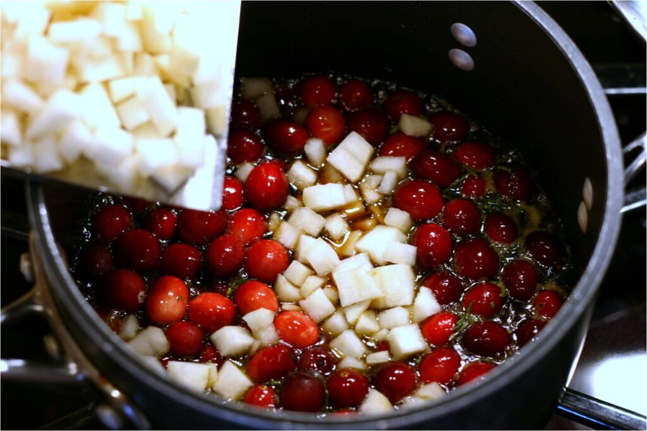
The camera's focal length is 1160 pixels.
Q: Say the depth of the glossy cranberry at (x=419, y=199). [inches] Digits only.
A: 16.8
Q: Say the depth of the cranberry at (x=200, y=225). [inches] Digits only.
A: 16.4
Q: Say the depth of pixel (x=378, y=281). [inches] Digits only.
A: 16.1
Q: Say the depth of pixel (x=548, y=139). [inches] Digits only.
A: 16.9
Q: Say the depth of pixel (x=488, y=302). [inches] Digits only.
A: 16.0
